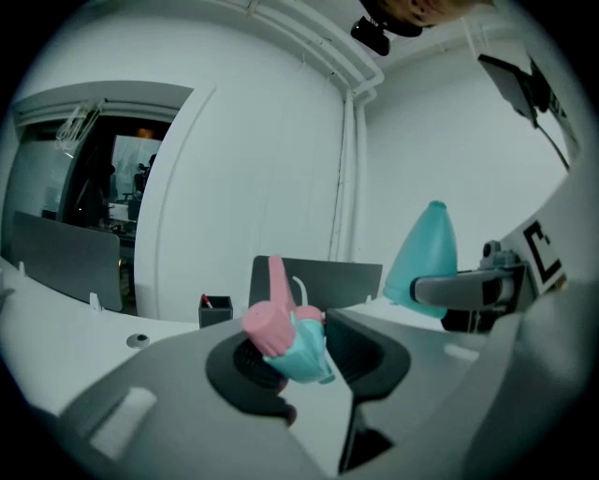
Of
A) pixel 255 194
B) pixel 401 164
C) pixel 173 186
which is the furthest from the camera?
pixel 401 164

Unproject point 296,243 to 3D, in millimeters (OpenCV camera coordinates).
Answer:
(-25, 23, 808)

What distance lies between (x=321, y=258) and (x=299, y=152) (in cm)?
69.2

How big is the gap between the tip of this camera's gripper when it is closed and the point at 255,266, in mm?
358

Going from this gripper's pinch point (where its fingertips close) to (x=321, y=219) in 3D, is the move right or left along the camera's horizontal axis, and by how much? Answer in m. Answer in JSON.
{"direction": "right", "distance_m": 0.129}

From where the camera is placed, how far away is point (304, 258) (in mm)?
846

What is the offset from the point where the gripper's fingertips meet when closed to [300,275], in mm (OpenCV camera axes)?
(-7, 82, 412)

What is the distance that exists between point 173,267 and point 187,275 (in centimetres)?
6.8

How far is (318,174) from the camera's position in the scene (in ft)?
2.902

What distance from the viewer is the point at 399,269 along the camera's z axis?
0.132 metres

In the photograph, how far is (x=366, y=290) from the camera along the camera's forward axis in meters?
0.739

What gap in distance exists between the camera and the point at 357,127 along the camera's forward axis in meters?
1.123

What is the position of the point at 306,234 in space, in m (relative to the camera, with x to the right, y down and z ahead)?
(0.036, -0.027, 0.846)

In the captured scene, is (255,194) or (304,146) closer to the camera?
(255,194)

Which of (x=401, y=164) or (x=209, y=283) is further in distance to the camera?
(x=401, y=164)

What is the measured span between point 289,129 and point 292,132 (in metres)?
0.025

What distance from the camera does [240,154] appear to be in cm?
60.3

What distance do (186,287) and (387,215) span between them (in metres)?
1.217

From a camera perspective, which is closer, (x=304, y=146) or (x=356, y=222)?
(x=304, y=146)

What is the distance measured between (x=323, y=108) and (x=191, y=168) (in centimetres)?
109.2

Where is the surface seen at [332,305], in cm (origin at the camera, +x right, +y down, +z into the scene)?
(15.1, 30.9, 62.0)

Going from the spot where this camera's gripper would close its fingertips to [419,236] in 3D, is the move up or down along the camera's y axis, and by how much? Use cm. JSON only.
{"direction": "up", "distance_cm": 5.6}

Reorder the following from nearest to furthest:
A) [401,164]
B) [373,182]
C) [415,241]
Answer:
[415,241]
[401,164]
[373,182]

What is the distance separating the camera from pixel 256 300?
440mm

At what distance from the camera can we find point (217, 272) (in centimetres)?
57.8

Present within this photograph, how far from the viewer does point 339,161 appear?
1000 mm

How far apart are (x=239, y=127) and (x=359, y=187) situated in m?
0.925
